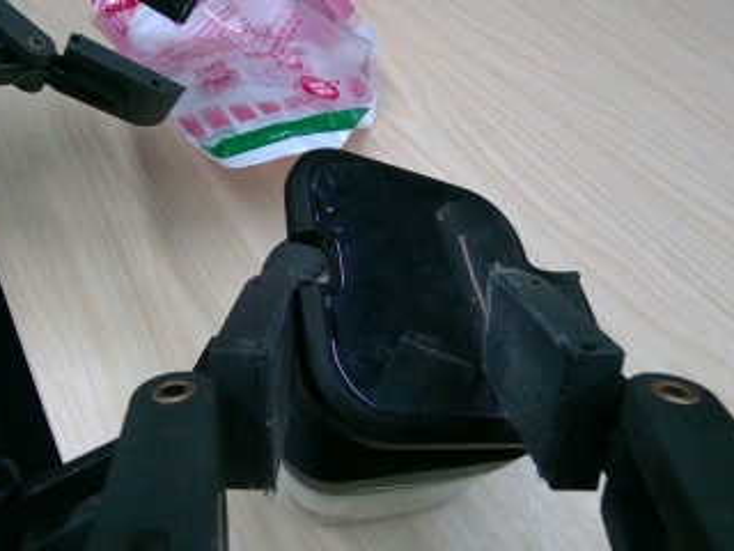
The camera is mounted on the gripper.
Seen from the camera, pixel (647, 288) lies further off than pixel (409, 453) by about 135 mm.
Depth comparison of pixel (498, 175) and the black lid near (402, 276): the farther is pixel (498, 175).
Pixel (533, 423) lies at roughly 83 mm from the camera.
Checking pixel (615, 480) against pixel (732, 324), the one with less depth is pixel (615, 480).
